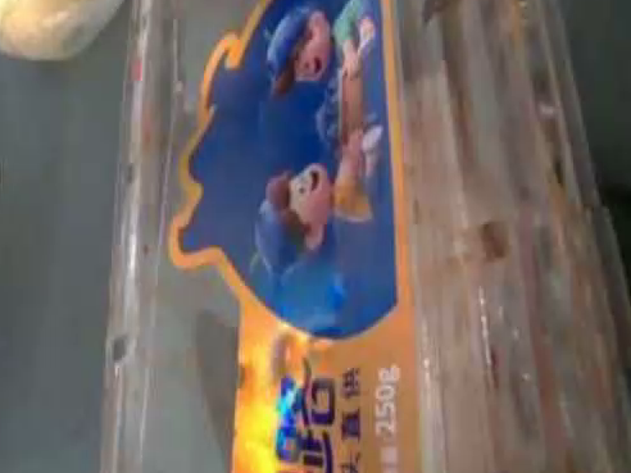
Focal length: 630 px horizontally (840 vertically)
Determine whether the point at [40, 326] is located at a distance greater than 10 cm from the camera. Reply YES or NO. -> YES.
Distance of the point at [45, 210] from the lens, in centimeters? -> 22.4
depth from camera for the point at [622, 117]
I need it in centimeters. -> 12.3
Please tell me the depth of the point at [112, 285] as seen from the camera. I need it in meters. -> 0.187
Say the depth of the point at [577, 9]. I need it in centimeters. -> 13.0
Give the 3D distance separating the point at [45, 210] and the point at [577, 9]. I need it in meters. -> 0.182
